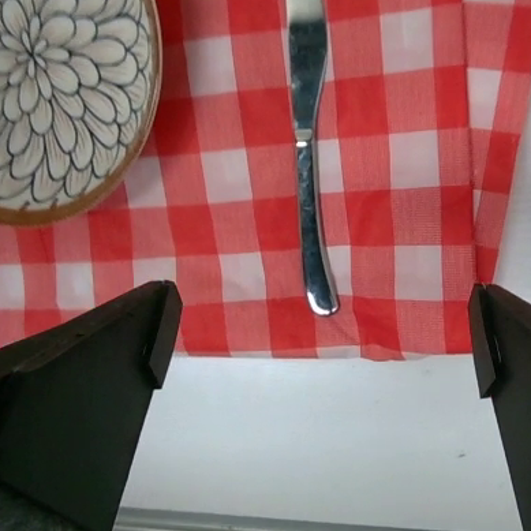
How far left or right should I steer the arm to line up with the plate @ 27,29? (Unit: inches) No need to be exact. 7 in to the left
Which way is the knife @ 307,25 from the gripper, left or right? left
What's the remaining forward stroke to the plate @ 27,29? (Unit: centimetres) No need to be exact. 22 cm
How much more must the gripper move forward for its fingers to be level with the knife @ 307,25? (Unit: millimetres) 196 mm
